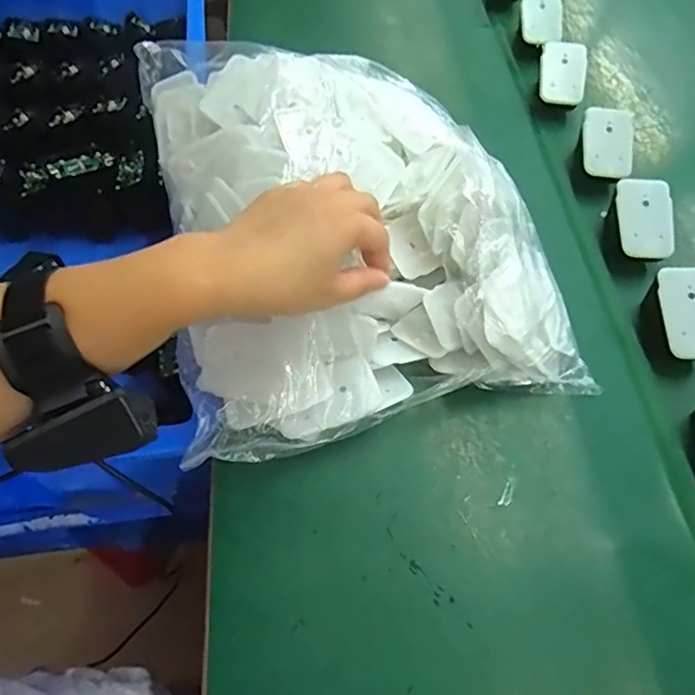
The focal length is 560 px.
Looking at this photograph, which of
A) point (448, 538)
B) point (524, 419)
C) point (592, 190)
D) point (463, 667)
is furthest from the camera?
point (592, 190)

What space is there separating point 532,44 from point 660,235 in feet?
0.920

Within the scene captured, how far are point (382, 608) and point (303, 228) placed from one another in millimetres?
227

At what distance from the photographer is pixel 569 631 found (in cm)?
32.1

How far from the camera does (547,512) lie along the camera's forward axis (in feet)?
1.179

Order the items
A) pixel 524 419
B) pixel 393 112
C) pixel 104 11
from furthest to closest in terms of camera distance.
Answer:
pixel 104 11 → pixel 393 112 → pixel 524 419

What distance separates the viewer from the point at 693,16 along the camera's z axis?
1.859 meters

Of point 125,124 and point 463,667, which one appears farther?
point 125,124

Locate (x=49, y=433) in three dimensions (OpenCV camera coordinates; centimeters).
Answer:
(-15.1, 4.3, 28.5)

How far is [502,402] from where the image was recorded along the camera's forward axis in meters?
0.398

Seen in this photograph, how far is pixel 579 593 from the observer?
33.3 cm

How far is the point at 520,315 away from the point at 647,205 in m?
0.189

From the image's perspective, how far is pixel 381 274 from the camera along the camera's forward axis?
35.2cm

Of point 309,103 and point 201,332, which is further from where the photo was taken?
point 309,103

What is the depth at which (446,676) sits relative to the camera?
31.9cm

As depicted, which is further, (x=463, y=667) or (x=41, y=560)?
(x=41, y=560)

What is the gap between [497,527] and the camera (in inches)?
13.97

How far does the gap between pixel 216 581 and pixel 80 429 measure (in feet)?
0.415

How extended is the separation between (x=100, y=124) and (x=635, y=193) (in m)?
0.528

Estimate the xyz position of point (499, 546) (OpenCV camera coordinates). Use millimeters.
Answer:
(94, 123, 349)

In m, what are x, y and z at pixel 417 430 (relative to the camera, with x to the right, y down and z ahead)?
(0.048, 0.057, 0.384)

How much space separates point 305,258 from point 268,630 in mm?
220

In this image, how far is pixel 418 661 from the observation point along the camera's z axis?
0.325 metres
